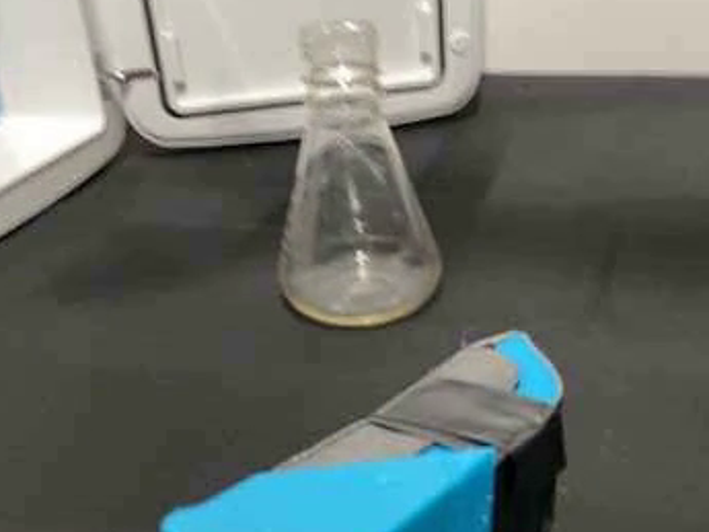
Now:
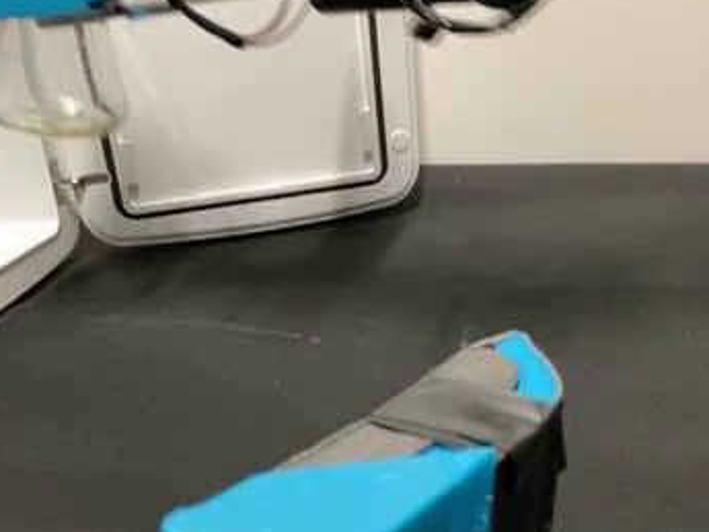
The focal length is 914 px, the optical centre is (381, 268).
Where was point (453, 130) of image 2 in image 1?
[519, 34]
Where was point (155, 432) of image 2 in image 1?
[201, 335]
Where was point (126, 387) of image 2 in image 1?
[172, 289]
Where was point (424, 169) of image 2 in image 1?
[485, 76]
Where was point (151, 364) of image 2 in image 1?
[197, 267]
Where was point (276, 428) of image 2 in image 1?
[327, 336]
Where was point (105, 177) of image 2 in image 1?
[151, 73]
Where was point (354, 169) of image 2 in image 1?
[411, 73]
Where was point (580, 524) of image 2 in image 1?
[655, 449]
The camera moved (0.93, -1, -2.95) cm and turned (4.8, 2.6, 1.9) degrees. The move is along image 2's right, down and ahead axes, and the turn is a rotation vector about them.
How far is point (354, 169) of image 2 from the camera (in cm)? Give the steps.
Match in image 1: (411, 73)
Lens distortion: small
With the camera's turn undone = (411, 73) rotated by (-4.8, -2.6, -1.9) degrees = (364, 152)
Parallax in y = 152 - 169 = -17 px
Pixels from centre = 152 - 268 = -116 px
Depth = (focal length * move down - pixels from centre * move ahead) / parallax = (914 * (-1) - (-116) * (-2.95)) / (-17) = (-914 - 342.2) / (-17) = -1256.2 / (-17) = 73.9 cm
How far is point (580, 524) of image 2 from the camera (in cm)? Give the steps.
Match in image 1: (655, 449)
Lens distortion: small
With the camera's turn undone = (655, 449) rotated by (-4.8, -2.6, -1.9) degrees = (622, 519)
Parallax in x = 622 - 580 = 42 px
Pixels from centre = 622 - 381 = 241 px
Depth = (focal length * move right - pixels from centre * move ahead) / parallax = (914 * 0.93 - 241 * (-2.95)) / 42 = (850.02 - (-710.95)) / 42 = 1560.97 / 42 = 37.2 cm
